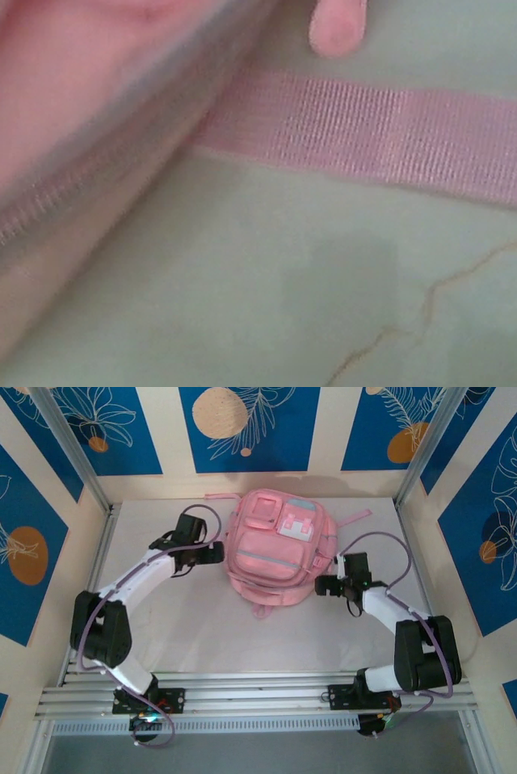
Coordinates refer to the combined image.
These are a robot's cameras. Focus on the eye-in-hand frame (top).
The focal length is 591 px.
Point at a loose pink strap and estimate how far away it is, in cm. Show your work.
Position in the image: (460, 146)
Endpoints: (446, 191), (465, 93)
Apparent span = sqrt((465 - 446)^2 + (191 - 93)^2) = 100 px
Real span: about 2.5 cm
Depth = focal length * real span / apparent span = 591 * 2.5 / 100 = 14.8 cm
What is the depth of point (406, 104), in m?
0.147
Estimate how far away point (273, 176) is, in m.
0.147
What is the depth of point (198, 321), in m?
0.143
